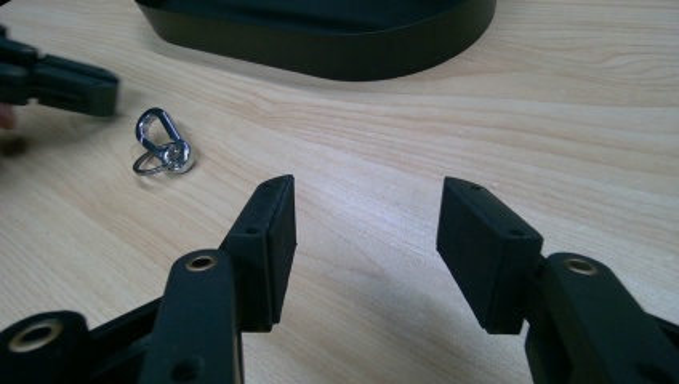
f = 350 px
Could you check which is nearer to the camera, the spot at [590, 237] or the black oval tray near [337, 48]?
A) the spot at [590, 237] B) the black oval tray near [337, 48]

A)

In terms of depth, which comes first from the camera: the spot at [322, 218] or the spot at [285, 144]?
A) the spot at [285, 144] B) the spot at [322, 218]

B)

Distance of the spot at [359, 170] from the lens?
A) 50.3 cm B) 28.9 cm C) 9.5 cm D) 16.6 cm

D)

